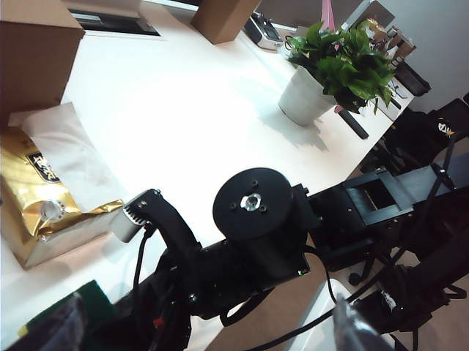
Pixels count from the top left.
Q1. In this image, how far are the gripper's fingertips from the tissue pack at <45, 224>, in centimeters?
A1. 26.6 centimeters

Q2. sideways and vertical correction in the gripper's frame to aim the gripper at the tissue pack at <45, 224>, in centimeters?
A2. left by 16.9 centimeters, down by 10.5 centimeters

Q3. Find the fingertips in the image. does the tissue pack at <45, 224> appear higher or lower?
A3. higher

